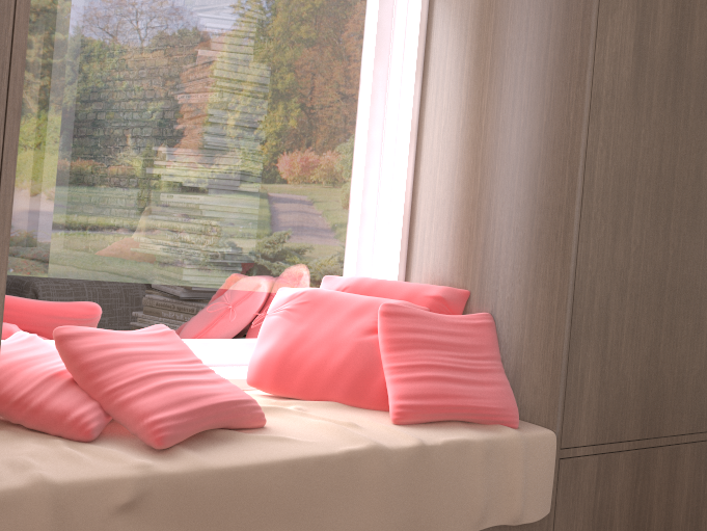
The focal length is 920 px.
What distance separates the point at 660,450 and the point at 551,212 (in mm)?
781

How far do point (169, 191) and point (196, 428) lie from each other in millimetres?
793

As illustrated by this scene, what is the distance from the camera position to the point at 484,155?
2.57m

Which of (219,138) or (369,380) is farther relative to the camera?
(219,138)

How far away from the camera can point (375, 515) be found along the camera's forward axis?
77.6 inches

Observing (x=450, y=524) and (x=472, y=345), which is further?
(x=472, y=345)

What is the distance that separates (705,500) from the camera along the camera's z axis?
2.82 meters

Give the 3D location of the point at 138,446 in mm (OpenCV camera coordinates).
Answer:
(-418, 351, 1788)

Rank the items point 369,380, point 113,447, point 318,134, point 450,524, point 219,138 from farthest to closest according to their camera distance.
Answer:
point 318,134, point 219,138, point 369,380, point 450,524, point 113,447

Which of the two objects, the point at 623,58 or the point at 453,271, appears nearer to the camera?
the point at 623,58

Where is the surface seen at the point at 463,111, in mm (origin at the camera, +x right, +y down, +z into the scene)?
(314, -440, 2638)

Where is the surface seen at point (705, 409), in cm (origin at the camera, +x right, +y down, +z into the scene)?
(102, 42, 278)

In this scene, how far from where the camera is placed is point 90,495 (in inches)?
61.7

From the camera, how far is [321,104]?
2.70m

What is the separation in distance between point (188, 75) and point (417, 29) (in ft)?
2.45

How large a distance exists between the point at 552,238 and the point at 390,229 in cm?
59

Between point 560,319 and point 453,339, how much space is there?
270 millimetres

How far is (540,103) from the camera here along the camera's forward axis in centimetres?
243

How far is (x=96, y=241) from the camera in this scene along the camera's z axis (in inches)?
90.5

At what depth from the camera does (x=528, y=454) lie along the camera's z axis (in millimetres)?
2279

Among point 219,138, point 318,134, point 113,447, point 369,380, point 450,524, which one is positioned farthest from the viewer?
point 318,134

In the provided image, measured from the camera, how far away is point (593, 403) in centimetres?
244

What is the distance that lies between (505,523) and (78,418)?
1.06 metres
